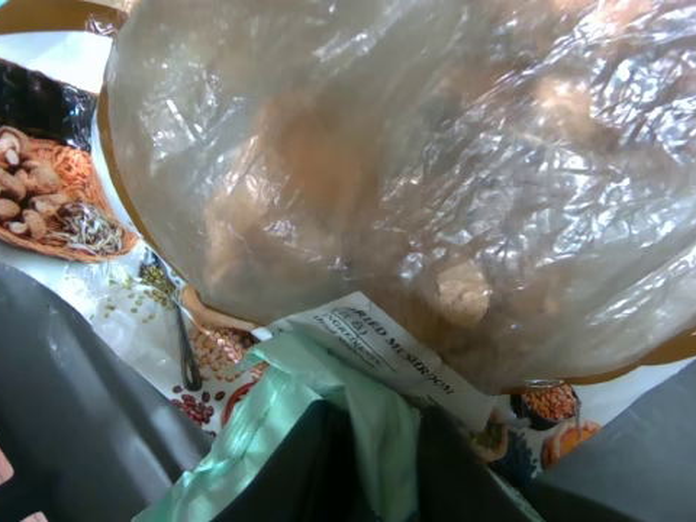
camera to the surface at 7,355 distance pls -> 133 millimetres
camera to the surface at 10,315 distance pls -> 132 millimetres
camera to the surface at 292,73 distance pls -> 83 millimetres
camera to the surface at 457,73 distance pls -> 79 millimetres
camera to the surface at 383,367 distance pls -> 93 millimetres
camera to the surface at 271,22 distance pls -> 81 millimetres
